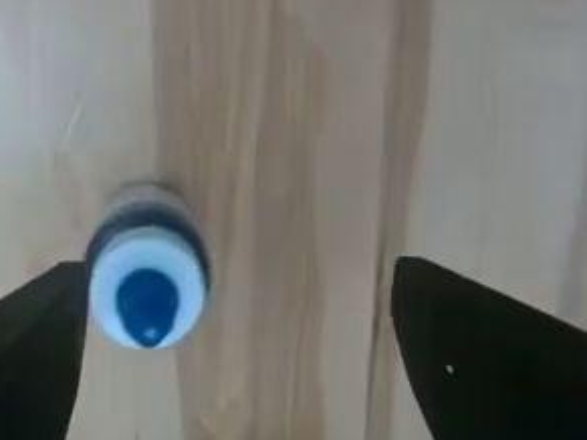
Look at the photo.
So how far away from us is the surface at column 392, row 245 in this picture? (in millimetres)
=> 267 mm
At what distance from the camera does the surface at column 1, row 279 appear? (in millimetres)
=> 236 mm
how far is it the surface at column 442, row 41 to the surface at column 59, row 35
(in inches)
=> 5.7 in
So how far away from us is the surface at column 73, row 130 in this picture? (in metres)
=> 0.233 m
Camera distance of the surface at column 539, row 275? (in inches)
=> 11.1 in
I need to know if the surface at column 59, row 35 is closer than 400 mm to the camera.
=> yes
